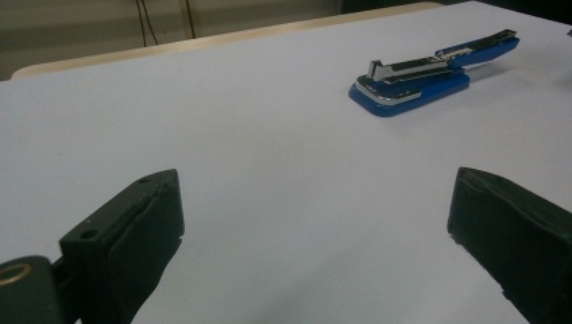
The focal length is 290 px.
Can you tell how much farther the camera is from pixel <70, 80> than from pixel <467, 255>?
The distance from the camera to pixel <70, 80> exceeds that to pixel <467, 255> by 0.147 m.

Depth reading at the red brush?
I'd need a view that shows the red brush, and this one doesn't.

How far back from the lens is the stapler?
The stapler has a depth from the camera of 0.288 m.

